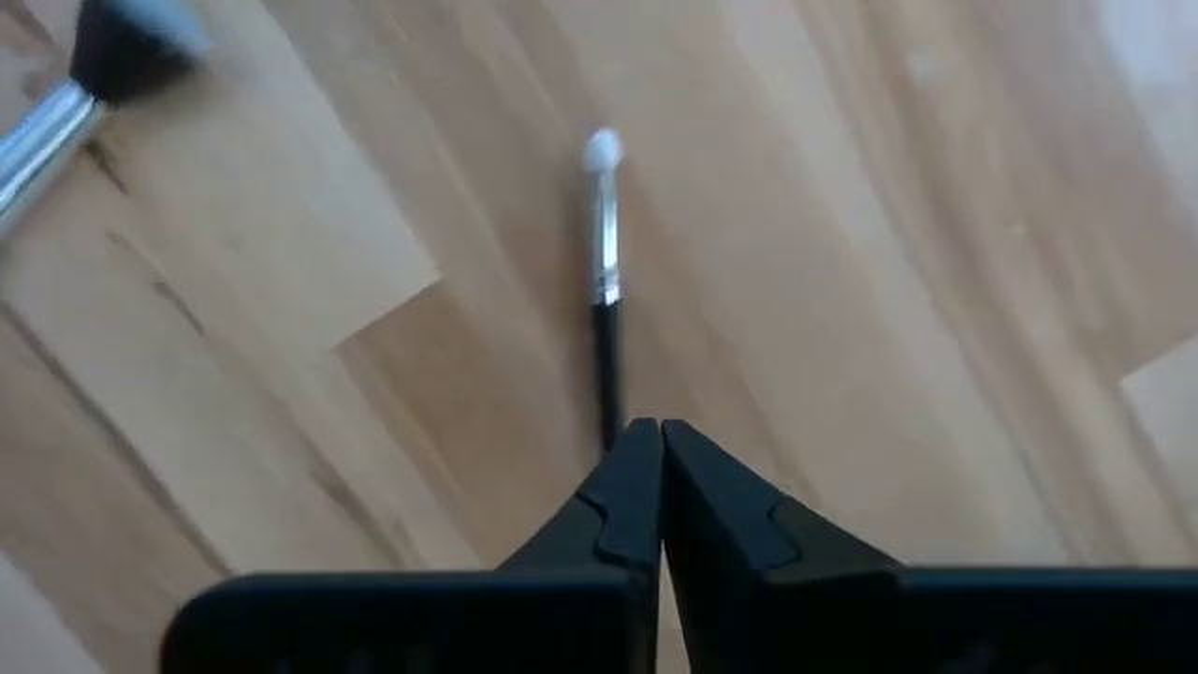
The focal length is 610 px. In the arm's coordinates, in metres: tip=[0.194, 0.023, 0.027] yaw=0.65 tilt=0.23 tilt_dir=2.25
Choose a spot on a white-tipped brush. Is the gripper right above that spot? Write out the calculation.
White-tipped brush: at (603, 244)
Going straight down, the gripper lands at: (654, 392)
Gap right in the picture ≈ -0.013 m
Gap up in the picture ≈ 0.036 m
Picture right, in the arm's axes = (cos(yaw), sin(yaw)) = (cos(0.65), sin(0.65)) = (0.796, 0.605)
Picture up, in the arm's axes = (-sin(yaw), cos(yaw)) = (-0.605, 0.796)
Move = gap right · picture right + gap up · picture up = -0.013 · (0.796, 0.605) + 0.036 · (-0.605, 0.796) = (-0.032, 0.021) m
Target = tip + move = (0.194, 0.023) + (-0.032, 0.021) = (0.162, 0.044) m
Length of the move = √((-0.032)² + 0.021²) = 0.038 m
Lined up (within 0.02 m)? 0.038 ≥ 0.02, so no
